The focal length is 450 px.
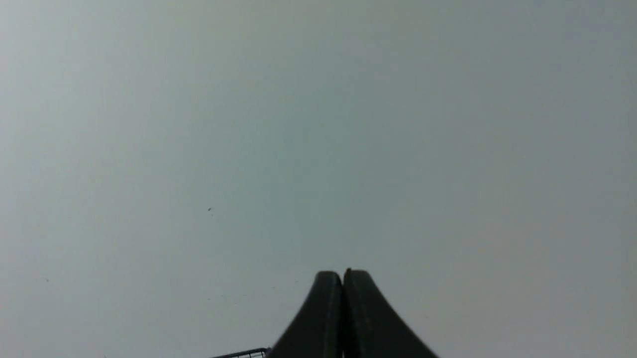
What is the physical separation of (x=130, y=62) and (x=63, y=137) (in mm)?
145

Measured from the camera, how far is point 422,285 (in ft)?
1.89

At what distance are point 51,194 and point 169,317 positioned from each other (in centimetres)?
24.4

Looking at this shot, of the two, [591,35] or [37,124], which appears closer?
[591,35]

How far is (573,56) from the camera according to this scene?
54.8cm

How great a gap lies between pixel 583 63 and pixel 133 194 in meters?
0.60

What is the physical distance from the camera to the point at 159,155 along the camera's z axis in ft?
2.04

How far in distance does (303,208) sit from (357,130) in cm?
12.5

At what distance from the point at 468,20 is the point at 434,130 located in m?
0.14

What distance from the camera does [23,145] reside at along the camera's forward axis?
25.65 inches

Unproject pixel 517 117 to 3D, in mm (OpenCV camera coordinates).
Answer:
(233, -86, 559)

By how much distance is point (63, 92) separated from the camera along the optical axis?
0.64 meters

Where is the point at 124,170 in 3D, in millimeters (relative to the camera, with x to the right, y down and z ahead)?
(-282, -24, 630)

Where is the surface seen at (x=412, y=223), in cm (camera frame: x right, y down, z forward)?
(10.8, 4.7, 57.7)

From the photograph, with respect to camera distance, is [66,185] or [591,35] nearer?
[591,35]

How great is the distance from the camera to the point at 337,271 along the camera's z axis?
0.59 m

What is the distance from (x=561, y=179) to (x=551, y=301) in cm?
14.9

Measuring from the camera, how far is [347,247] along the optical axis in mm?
590

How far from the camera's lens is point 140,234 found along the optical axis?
2.075 feet

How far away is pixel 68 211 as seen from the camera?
0.65 m
